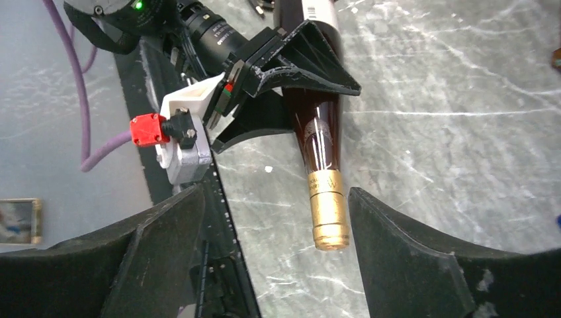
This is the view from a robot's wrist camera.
- Tell me whether the jaws would still fall short of the brown bottle at column 312, row 105 once pushed 30 centimetres along their axis. (Y/N)
= N.
- Are the gripper and the brown bottle at column 312, row 105 aligned to within 2.1 centimetres? (Y/N)
= N.
